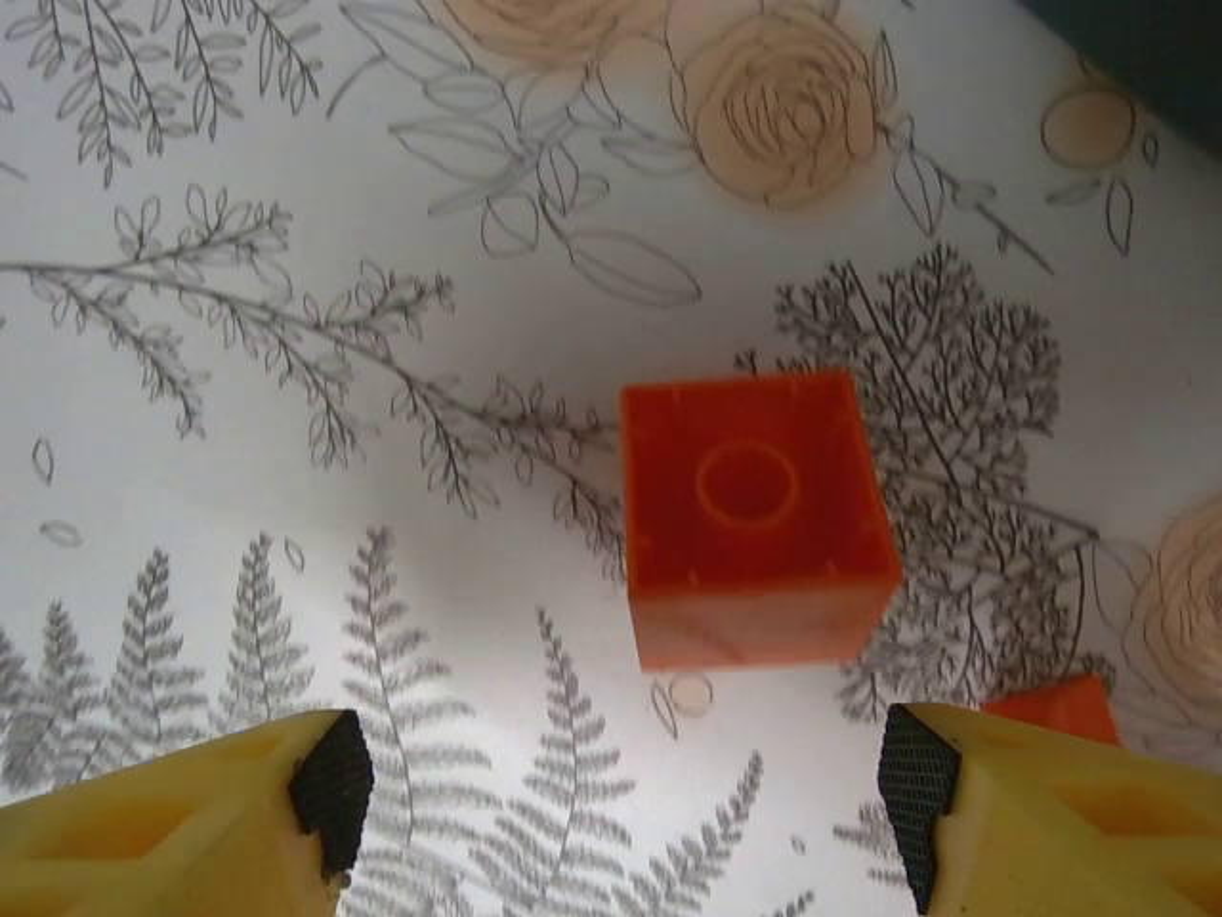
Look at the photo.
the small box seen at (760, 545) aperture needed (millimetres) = 31
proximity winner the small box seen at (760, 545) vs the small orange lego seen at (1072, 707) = small box
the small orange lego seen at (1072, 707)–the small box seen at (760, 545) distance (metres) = 0.067
